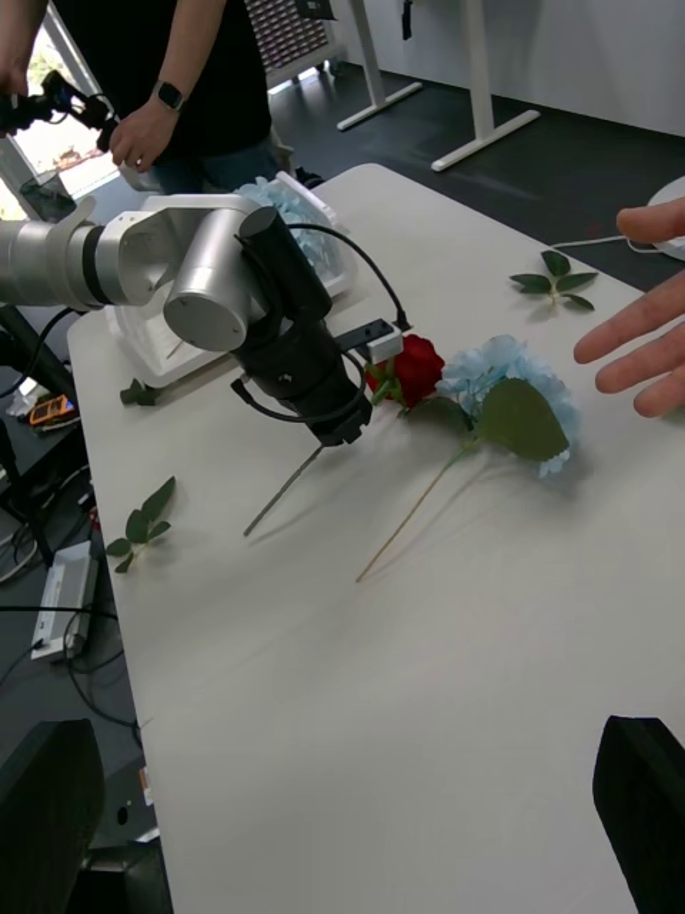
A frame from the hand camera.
Query: Is it true that the big leaf seen at (513, 414) is anywhere but the left half of the image?
1. yes
2. no
Result: 1
Query: The big leaf seen at (513, 414) should sit in the middle of the final image. Trimming is not allowed, only adding canvas: which side, left or right?
1. left
2. right
Result: 2
